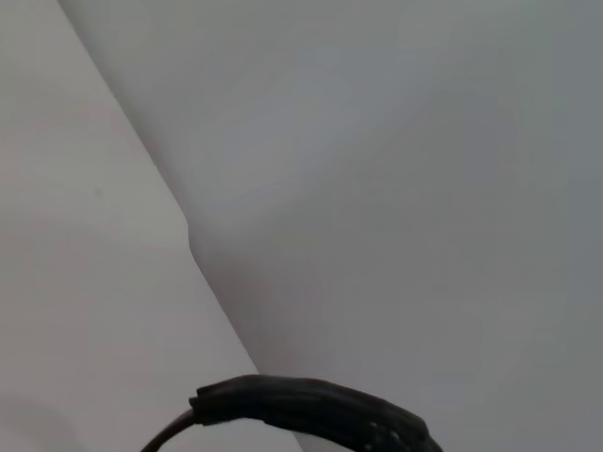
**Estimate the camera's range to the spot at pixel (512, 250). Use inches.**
17.2 inches

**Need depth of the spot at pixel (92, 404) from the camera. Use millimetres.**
322 millimetres

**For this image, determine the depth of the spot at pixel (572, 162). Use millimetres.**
424 millimetres

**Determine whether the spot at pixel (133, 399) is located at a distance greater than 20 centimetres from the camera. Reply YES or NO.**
YES

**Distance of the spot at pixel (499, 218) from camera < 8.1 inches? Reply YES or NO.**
NO

